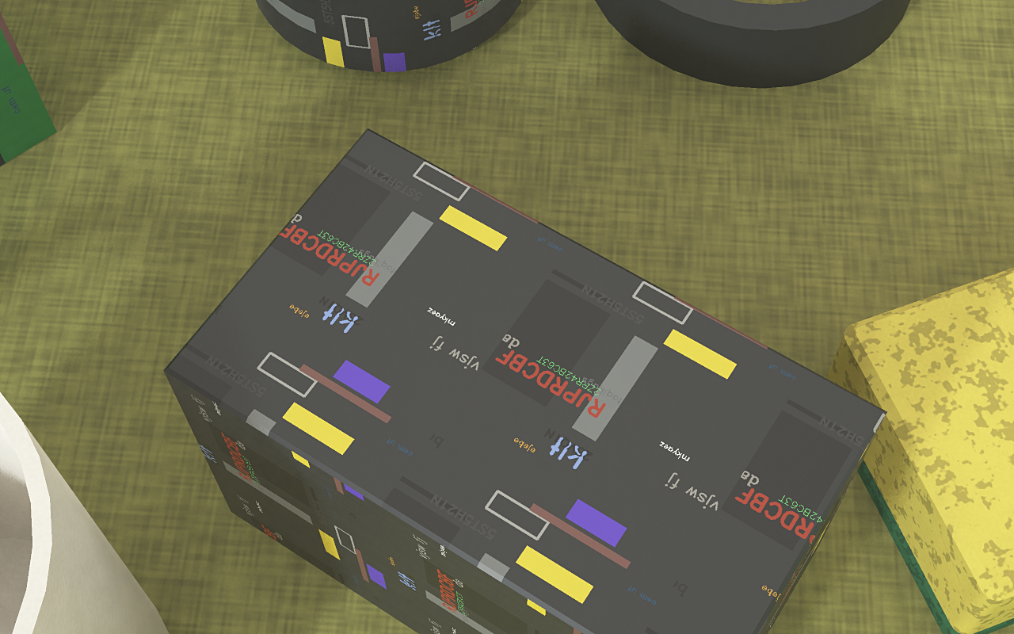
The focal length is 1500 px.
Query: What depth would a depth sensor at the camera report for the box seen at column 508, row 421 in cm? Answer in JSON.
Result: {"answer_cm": 27.1}
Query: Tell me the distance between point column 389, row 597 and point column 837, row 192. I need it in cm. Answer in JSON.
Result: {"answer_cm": 15.6}
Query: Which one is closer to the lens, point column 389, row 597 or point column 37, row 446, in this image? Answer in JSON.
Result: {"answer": "point column 37, row 446"}
